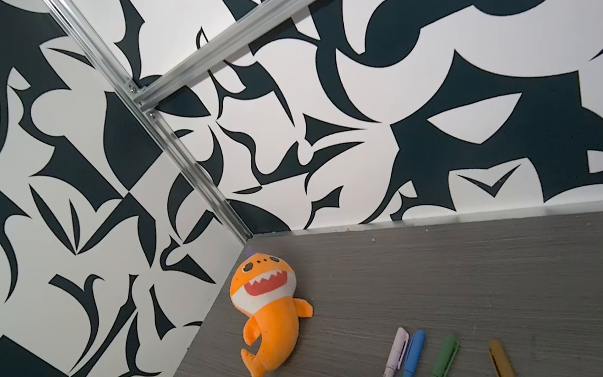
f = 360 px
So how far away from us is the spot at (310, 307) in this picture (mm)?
around 622 millimetres
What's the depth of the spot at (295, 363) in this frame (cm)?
around 56.0 centimetres
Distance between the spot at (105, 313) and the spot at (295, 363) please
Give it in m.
around 0.399 metres
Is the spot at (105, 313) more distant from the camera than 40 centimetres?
yes
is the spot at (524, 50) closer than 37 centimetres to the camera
no
